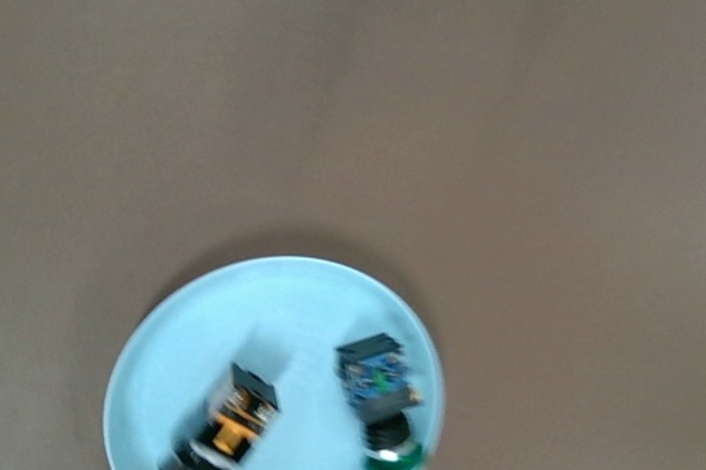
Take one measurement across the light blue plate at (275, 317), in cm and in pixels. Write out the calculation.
True span ≈ 18.5 cm
Edges: (104, 411), (441, 411)
Apparent span = 441 − 104 = 337 px
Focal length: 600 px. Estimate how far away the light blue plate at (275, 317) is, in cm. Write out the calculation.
Distance = focal length × true span / apparent span = 600 × 18.5 / 337 = 32.9 cm
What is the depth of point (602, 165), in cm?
37.2
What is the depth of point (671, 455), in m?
0.46
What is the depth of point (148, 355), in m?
0.31
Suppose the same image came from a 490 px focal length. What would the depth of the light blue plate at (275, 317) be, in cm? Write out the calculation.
Distance = focal length × true span / apparent span = 490 × 18.5 / 337 = 26.9 cm
